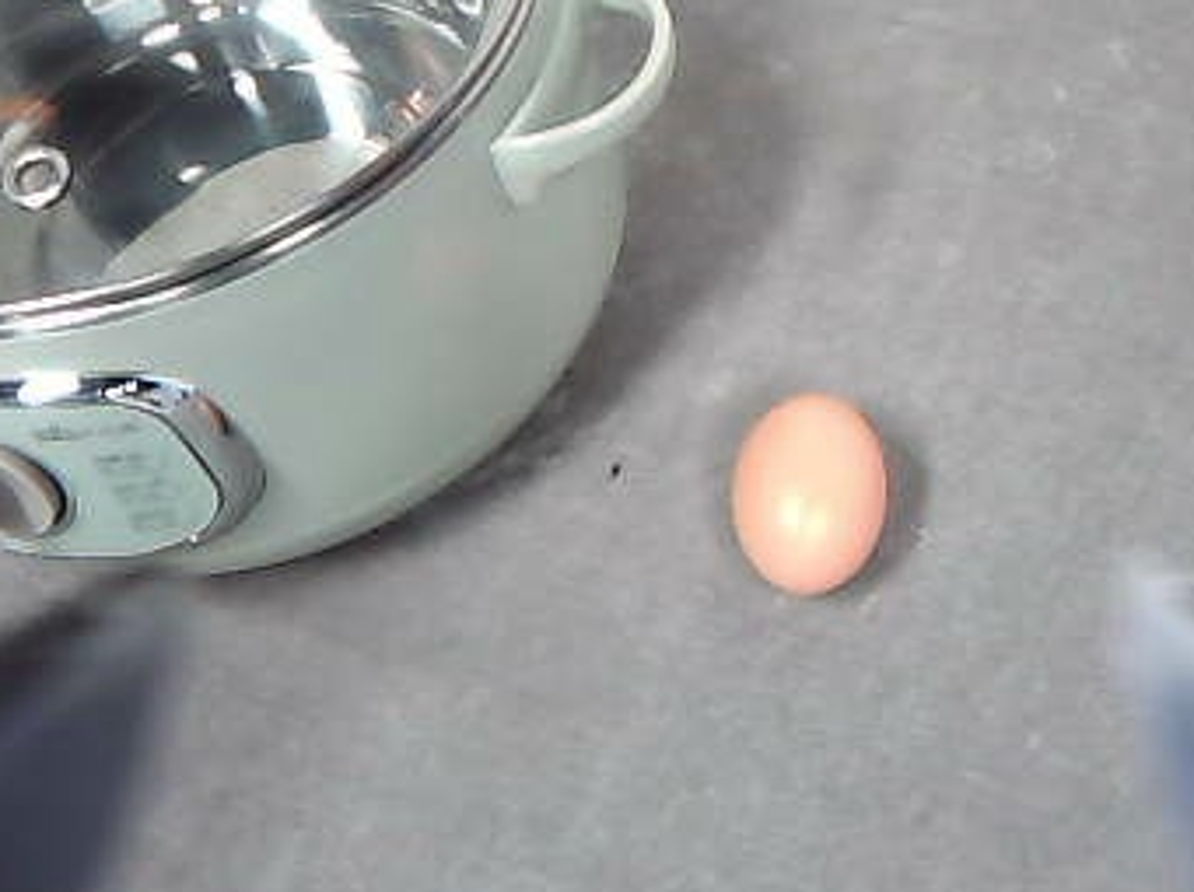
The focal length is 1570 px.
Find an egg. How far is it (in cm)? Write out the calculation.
Position in the image: (814, 494)
Edge pixels: (810, 393), (810, 596)
Span in the image = 596 − 393 = 203 px
Physical span ≈ 5.6 cm
Distance from the camera = focal length × physical span / span in the image = 1570 × 5.6 / 203 = 43.3 cm
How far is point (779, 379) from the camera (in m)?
0.488
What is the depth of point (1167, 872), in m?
0.383
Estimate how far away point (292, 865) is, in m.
0.414
